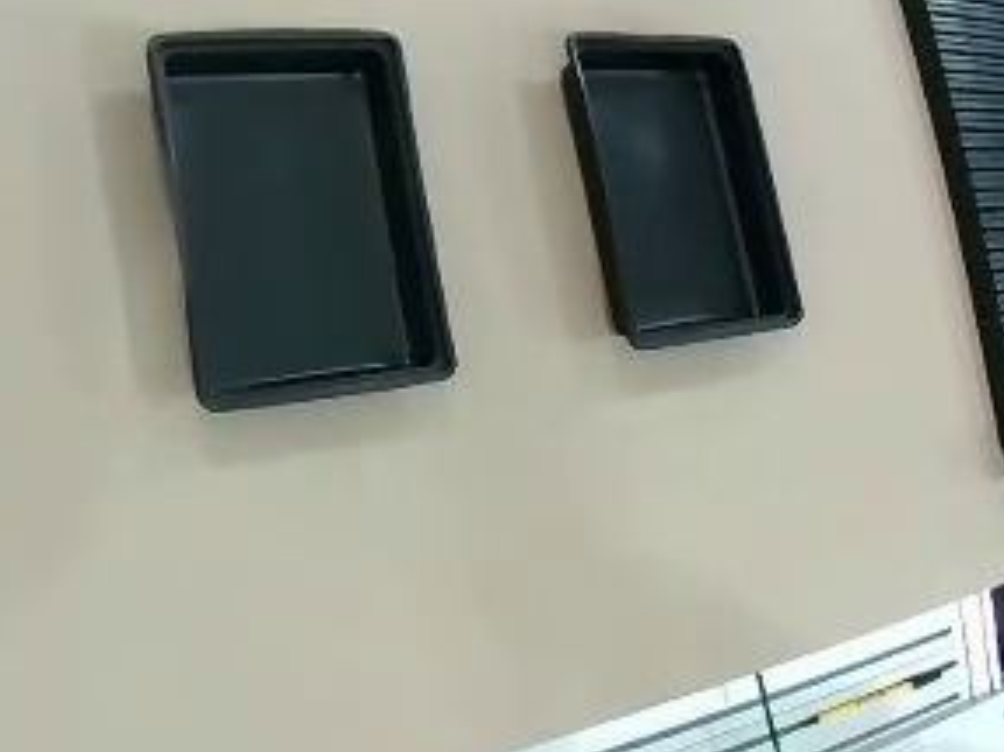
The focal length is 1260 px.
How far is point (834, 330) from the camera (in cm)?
81.5
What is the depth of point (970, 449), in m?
0.870
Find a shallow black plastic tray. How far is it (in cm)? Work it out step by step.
Position in the image: (288, 134)
Opposite edges: (178, 226), (420, 191)
Span in pixels = √((420 − 178)² + (226 − 191)²) = 245 px
Real span ≈ 12.8 cm
Distance = focal length × real span / span in pixels = 1260 × 12.8 / 245 = 65.8 cm
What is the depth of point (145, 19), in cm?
61.5
